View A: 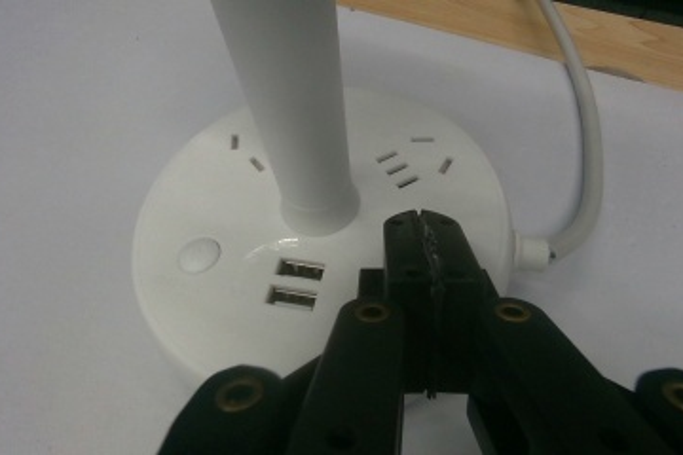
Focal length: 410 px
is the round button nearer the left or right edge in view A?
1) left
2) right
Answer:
1
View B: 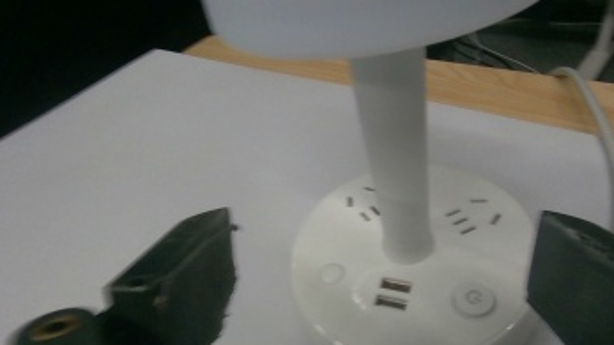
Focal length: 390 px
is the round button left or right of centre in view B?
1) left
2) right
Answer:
2
